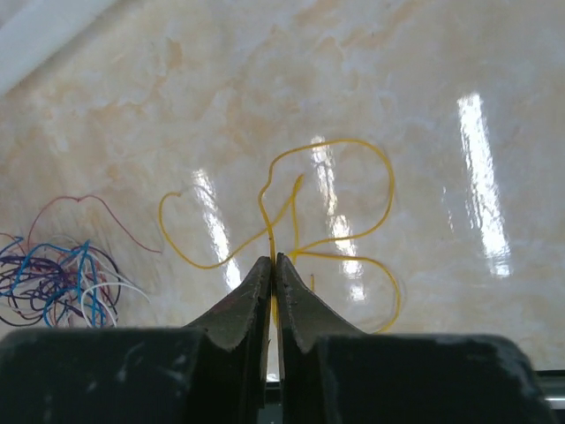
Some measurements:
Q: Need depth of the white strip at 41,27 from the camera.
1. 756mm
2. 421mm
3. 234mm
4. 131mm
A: 3
